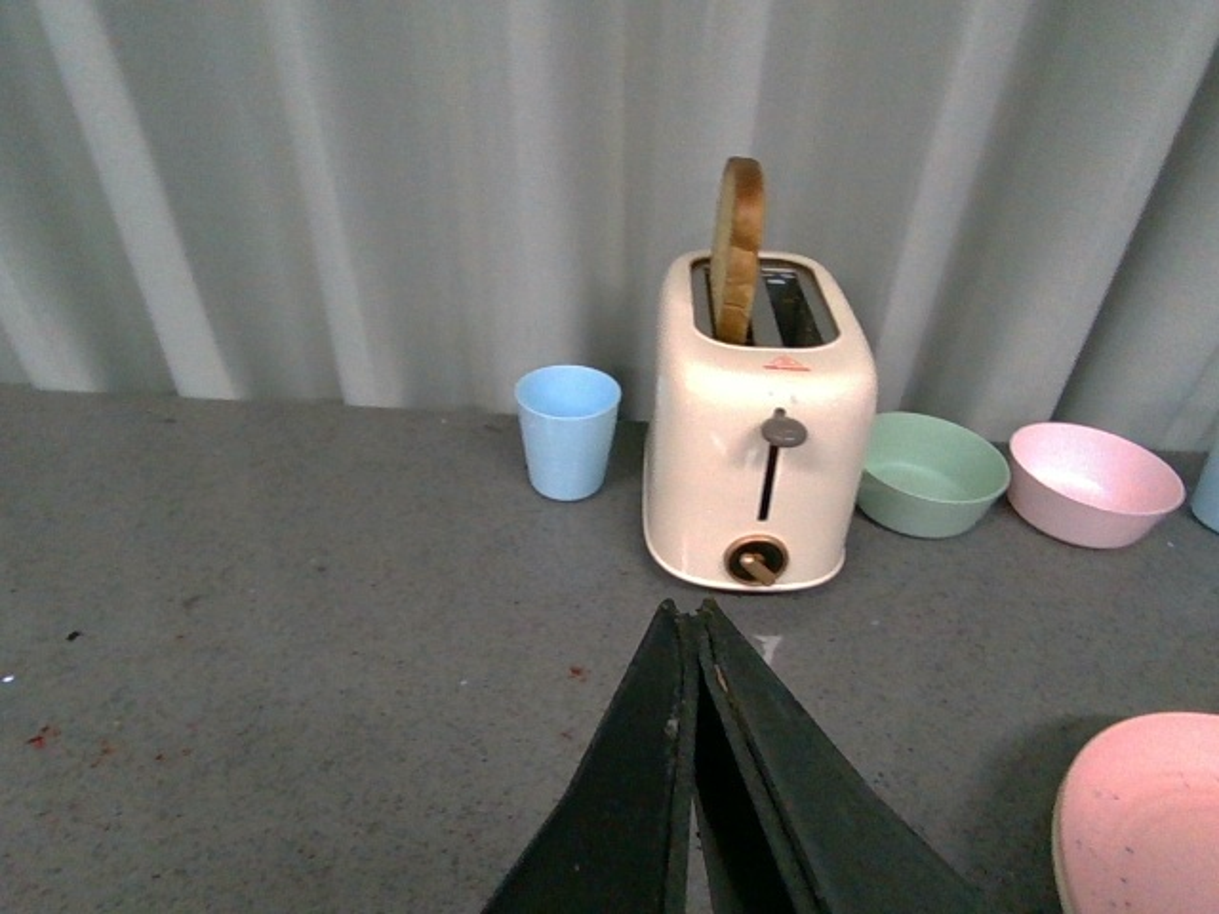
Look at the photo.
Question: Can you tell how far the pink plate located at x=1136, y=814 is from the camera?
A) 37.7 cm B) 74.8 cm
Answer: A)

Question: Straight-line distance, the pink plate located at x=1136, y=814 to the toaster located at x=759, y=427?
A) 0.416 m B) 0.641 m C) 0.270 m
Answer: C)

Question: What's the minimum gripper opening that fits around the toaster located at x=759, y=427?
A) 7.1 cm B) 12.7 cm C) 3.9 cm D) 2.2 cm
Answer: B)

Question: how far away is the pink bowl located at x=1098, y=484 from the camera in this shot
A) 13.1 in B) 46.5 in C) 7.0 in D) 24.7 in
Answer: D)

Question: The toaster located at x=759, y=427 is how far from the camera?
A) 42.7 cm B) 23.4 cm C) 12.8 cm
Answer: A)

